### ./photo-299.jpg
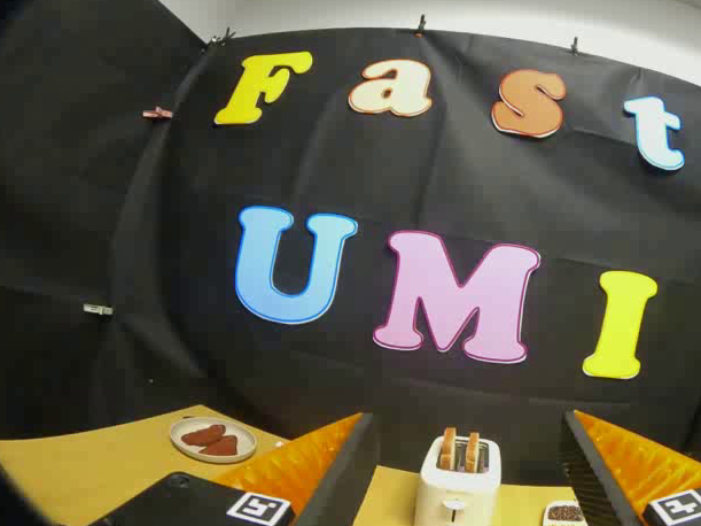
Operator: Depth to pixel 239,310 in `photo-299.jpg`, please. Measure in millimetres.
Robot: Roughly 936 millimeters.
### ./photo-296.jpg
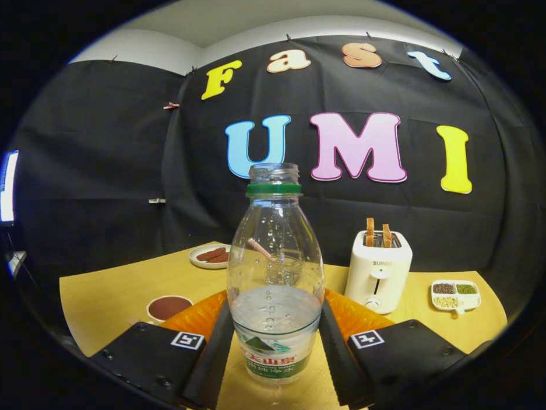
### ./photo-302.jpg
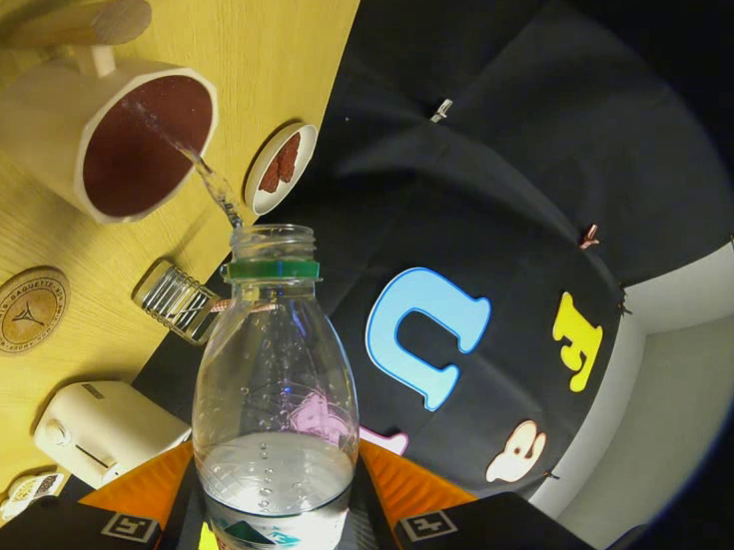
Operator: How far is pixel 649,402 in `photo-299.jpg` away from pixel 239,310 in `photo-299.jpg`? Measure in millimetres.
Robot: Roughly 1042 millimeters.
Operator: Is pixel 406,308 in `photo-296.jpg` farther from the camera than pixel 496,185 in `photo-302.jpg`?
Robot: Nope.
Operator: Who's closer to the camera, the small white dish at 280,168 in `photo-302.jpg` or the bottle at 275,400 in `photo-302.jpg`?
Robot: The bottle.
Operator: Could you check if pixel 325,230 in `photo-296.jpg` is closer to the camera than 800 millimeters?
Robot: Yep.
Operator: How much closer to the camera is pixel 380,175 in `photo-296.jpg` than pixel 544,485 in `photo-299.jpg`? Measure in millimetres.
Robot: 96 millimeters.
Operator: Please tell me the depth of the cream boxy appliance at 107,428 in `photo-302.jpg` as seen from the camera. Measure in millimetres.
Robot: Roughly 212 millimeters.
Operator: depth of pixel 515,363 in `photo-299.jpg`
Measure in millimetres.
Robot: Roughly 722 millimeters.
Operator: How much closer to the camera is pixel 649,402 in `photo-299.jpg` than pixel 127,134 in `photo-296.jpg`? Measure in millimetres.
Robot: 175 millimeters.
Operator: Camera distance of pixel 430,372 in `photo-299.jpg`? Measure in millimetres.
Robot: Roughly 768 millimeters.
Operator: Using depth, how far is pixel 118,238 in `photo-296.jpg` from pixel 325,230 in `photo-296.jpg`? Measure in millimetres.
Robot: Roughly 1035 millimeters.
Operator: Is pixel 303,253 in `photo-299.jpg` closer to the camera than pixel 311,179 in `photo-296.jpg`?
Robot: Nope.
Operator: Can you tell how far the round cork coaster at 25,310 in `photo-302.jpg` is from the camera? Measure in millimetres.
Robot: Roughly 137 millimeters.
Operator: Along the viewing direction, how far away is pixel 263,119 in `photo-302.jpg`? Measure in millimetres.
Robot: Roughly 405 millimeters.
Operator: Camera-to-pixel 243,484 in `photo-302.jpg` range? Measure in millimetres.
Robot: Roughly 80 millimeters.
